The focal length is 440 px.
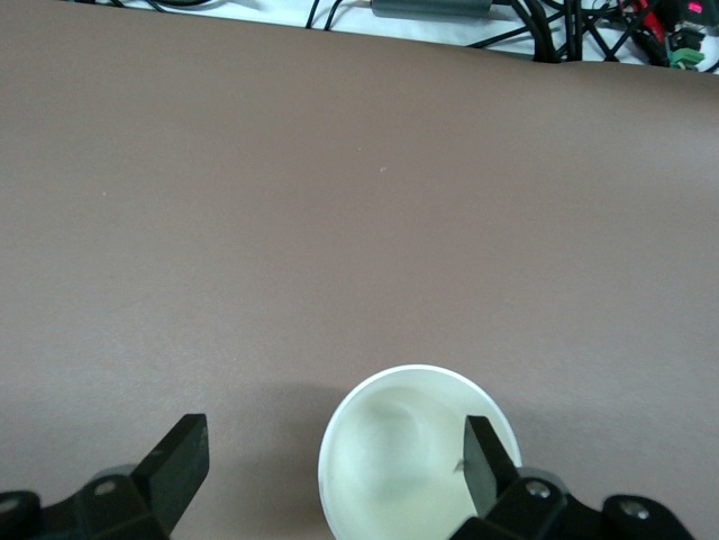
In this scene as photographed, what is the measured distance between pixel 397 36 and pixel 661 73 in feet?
0.69

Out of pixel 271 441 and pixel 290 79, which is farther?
pixel 290 79

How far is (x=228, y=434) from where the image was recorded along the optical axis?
23.4 cm

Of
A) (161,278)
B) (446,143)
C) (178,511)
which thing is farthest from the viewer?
(446,143)

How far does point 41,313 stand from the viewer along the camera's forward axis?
0.24 metres

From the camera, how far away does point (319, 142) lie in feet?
0.96

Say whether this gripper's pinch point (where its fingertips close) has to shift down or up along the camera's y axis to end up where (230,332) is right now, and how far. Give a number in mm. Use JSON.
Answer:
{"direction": "up", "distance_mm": 29}

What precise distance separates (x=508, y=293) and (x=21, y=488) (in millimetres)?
286

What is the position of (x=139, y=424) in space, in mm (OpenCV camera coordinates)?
(-119, 80, 231)

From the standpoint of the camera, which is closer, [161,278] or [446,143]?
[161,278]

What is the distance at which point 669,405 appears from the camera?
0.26 meters

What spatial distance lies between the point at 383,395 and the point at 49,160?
0.25 m

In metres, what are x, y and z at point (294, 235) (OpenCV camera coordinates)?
(-0.042, -0.024, 0.272)

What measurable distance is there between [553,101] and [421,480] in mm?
279

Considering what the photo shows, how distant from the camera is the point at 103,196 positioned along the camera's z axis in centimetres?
26.7

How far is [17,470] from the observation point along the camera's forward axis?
0.22m

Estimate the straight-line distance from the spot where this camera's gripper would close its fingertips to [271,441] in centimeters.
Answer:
8.6

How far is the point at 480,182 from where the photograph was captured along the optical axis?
0.30 metres

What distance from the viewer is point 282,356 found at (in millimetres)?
249

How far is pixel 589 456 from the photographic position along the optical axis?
0.25m

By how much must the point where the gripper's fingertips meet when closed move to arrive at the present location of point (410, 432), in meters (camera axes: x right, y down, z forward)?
(0.035, 0.021, 0.065)

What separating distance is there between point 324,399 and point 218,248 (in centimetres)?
11.1

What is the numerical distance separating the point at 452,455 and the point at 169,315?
6.82 inches

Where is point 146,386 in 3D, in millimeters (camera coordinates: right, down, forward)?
(-119, 61, 237)

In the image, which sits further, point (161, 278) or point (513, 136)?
point (513, 136)

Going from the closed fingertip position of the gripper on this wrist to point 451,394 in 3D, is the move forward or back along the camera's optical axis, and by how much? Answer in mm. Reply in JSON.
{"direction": "forward", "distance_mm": 40}

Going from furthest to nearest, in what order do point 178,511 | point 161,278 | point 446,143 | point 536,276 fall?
point 446,143 → point 536,276 → point 161,278 → point 178,511
